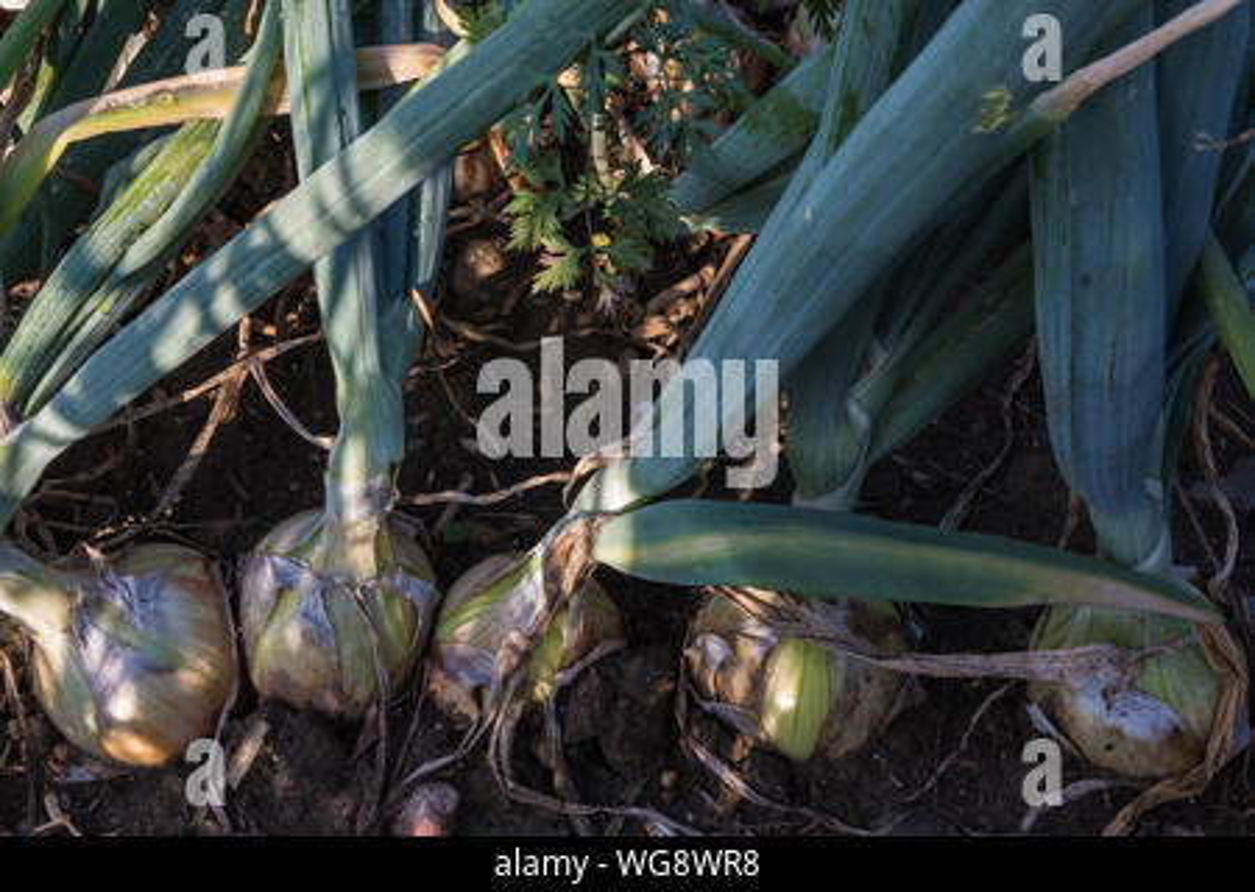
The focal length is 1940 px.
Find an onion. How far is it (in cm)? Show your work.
Location: (796, 673)
Endpoints: (687, 653), (904, 692)
Apparent size = sqrt((904 - 687)**2 + (692 - 653)**2) = 220 px
Real size ~ 8.0 cm
Distance = focal length * real size / apparent size = 1940 * 8.0 / 220 = 70.5 cm
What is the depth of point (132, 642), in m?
0.71
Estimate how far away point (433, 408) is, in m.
0.81
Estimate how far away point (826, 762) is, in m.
0.71
